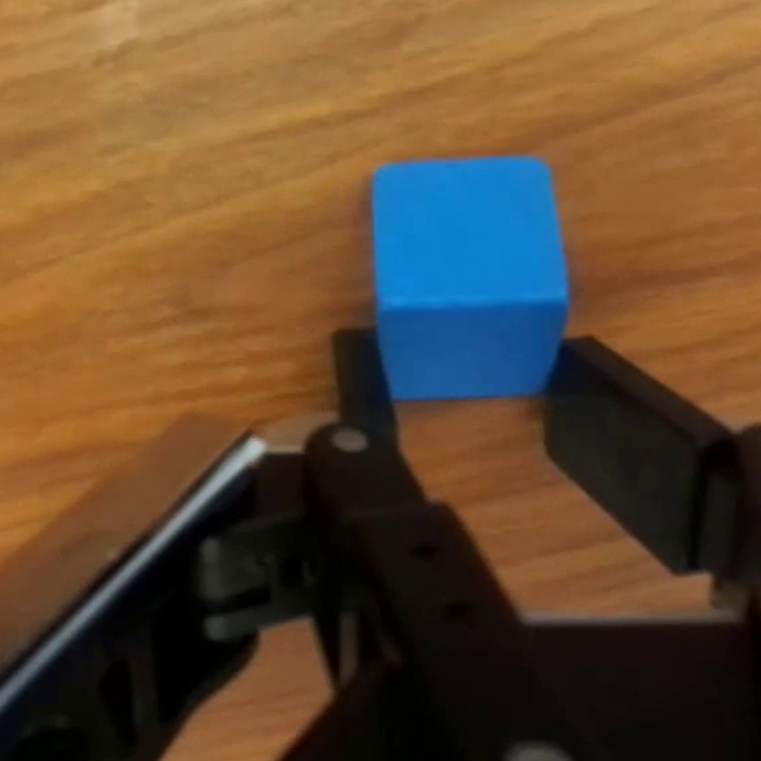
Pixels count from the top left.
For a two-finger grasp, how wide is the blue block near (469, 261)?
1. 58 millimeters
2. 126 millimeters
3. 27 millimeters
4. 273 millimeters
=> 3.
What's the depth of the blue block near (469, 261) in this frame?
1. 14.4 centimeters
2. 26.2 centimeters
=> 1.
